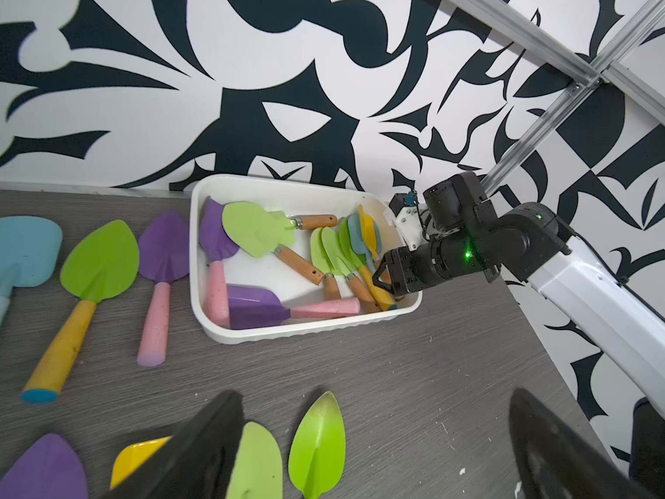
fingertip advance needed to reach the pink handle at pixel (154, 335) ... 193 millimeters.
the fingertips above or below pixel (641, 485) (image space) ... Above.
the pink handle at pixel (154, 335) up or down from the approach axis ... Down.
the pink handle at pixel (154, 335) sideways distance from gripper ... 246 millimeters to the left.
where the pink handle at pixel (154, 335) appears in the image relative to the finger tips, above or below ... Above.
